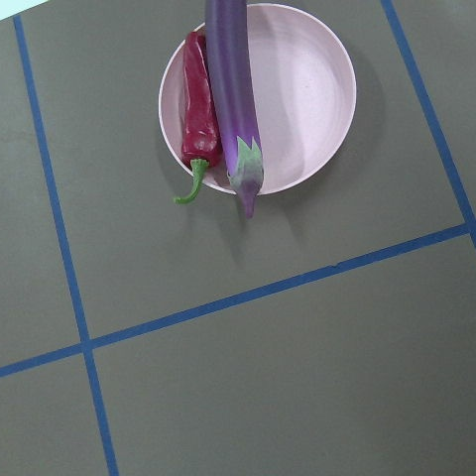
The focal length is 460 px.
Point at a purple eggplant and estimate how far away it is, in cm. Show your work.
Pixel: (225, 15)
Edge pixels: (215, 110), (253, 106)
Size in pixels = sqrt((253 - 215)**2 + (110 - 106)**2) = 38 px
Actual size ~ 3.6 cm
Depth = focal length * actual size / size in pixels = 460 * 3.6 / 38 = 43.6 cm
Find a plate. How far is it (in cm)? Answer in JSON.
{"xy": [302, 73], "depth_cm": 47.7}
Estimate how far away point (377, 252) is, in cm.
44.5
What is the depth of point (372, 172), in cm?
45.6
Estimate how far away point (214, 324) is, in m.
0.460
